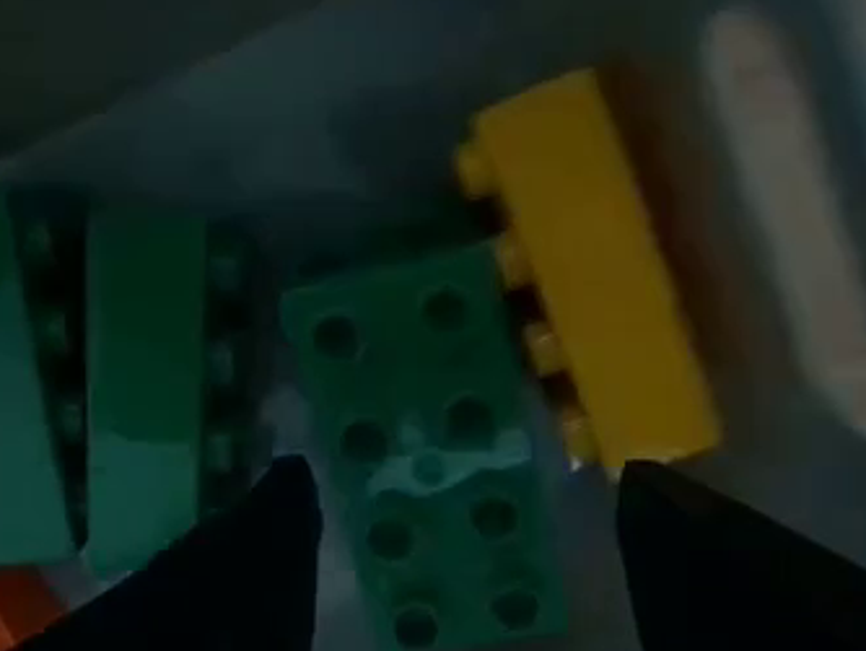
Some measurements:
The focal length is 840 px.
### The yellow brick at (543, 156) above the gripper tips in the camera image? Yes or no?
yes

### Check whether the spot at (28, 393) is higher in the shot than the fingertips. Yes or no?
yes

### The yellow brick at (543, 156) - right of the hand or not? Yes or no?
yes

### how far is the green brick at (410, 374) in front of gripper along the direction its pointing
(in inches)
0.8

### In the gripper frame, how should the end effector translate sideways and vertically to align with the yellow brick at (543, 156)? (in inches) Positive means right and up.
[0.4, 1.6]

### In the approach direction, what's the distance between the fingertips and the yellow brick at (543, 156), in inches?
1.4

